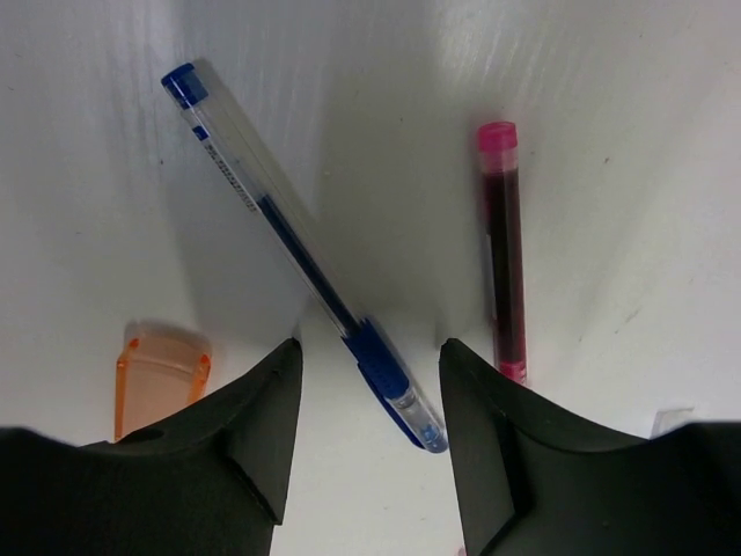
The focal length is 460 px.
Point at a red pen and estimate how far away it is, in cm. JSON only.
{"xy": [504, 244], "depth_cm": 13.1}
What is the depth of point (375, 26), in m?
0.10
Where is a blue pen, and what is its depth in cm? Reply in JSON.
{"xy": [290, 233], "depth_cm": 12.8}
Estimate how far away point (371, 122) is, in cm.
11.4
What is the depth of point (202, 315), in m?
0.14
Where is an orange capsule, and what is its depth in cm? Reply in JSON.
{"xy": [162, 372], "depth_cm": 14.1}
